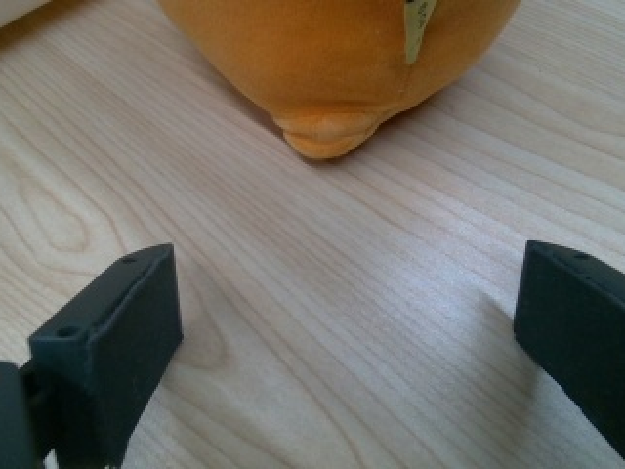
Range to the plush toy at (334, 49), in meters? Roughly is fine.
0.09 meters

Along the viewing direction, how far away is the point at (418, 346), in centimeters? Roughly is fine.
10 centimeters

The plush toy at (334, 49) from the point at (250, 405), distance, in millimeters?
79 millimeters

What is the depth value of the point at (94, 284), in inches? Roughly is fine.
3 inches

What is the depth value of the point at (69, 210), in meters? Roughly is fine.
0.12 meters

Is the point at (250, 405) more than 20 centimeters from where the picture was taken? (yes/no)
no

